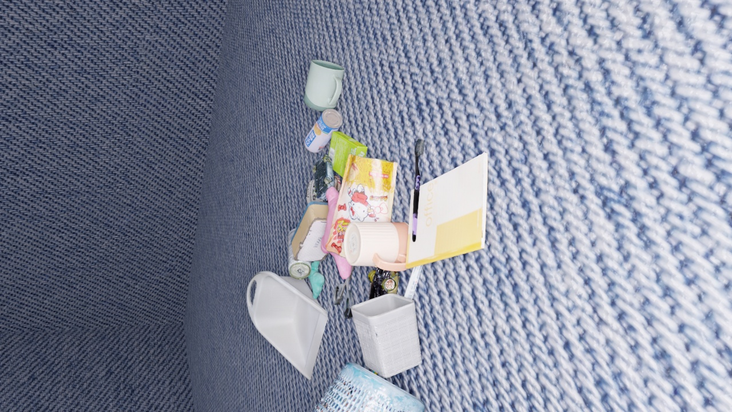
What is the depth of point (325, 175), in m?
1.203
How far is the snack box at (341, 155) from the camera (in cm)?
119.7
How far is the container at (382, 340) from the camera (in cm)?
90.8
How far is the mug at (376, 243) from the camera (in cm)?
93.9
